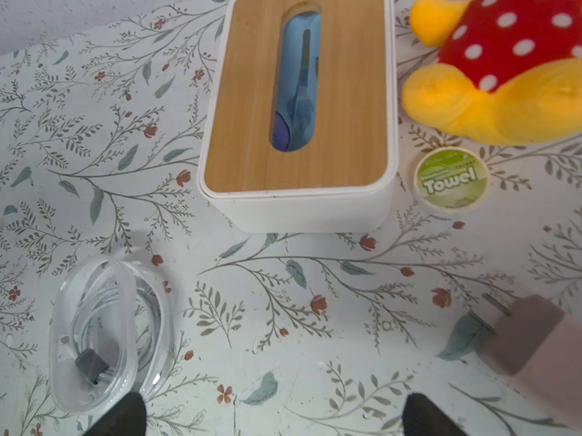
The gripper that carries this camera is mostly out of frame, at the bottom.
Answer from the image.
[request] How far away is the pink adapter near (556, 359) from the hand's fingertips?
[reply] I estimate 14.6 cm.
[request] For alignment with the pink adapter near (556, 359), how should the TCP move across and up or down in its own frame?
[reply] The gripper should go 13.6 cm right and 2.5 cm down.
